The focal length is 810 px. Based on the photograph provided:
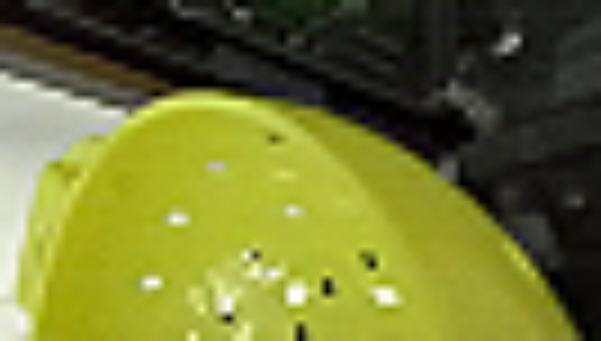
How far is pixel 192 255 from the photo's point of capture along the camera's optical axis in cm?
20.9

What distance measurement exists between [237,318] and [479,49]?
1.922 feet

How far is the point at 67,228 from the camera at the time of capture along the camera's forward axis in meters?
0.205

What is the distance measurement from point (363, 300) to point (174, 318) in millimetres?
51

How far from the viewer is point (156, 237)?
20.8 centimetres

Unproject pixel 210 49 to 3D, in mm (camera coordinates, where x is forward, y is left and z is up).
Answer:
(682, 72, 101)

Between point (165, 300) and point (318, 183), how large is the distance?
0.055 metres

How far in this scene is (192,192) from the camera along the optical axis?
19.9 centimetres

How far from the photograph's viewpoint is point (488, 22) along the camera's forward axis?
2.430ft

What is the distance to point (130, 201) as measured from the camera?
0.660 ft

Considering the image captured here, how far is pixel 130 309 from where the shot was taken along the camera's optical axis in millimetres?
214

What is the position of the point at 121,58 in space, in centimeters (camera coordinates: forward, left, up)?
(64.8, 13.7, 8.8)

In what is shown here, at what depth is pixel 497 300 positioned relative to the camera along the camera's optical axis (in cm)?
11.2

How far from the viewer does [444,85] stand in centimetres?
73.8

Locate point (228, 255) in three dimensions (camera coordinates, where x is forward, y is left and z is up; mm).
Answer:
(207, 17, -21)
